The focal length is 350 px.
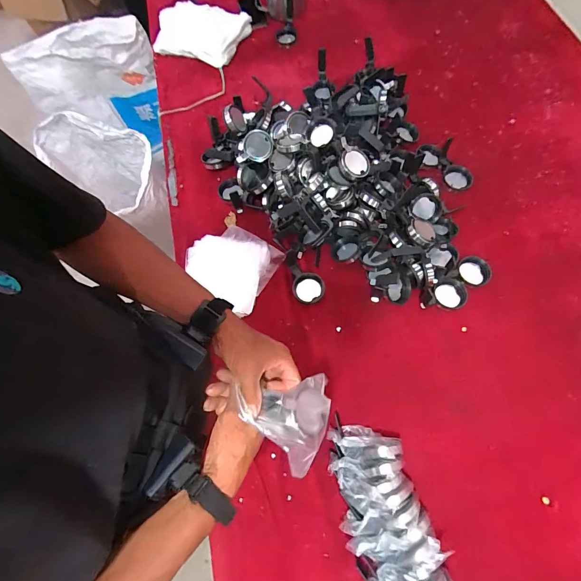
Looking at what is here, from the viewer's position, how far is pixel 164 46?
120.7 cm

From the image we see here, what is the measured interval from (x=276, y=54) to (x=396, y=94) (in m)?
0.432

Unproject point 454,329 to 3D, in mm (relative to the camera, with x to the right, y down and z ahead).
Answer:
(356, 84, 747)

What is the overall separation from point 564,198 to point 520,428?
58.8cm

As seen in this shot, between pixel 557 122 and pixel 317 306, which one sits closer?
pixel 317 306

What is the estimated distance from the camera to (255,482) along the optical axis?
0.665 meters

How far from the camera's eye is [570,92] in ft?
3.301

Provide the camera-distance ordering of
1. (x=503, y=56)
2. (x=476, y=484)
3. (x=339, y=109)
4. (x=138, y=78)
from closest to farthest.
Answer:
(x=476, y=484) < (x=339, y=109) < (x=503, y=56) < (x=138, y=78)

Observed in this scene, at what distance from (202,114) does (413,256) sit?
30.57 inches

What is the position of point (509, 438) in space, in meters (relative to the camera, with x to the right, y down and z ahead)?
(0.426, 0.287, 0.668)

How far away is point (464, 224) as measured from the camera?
0.843 meters

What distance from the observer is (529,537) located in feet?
1.991

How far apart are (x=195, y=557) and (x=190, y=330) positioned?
124.5 centimetres

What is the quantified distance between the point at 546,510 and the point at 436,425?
8.69 inches

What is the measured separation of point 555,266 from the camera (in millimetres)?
802

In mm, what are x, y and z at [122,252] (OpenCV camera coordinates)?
(-205, -46, 427)

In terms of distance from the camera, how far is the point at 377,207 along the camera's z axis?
783 millimetres

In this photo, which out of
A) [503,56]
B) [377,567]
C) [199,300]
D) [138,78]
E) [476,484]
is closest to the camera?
[199,300]

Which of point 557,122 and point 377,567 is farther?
point 557,122

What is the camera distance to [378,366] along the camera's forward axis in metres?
0.739

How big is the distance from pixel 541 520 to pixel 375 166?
0.781 m

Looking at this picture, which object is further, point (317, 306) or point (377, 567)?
point (317, 306)

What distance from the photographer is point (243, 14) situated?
1.167m
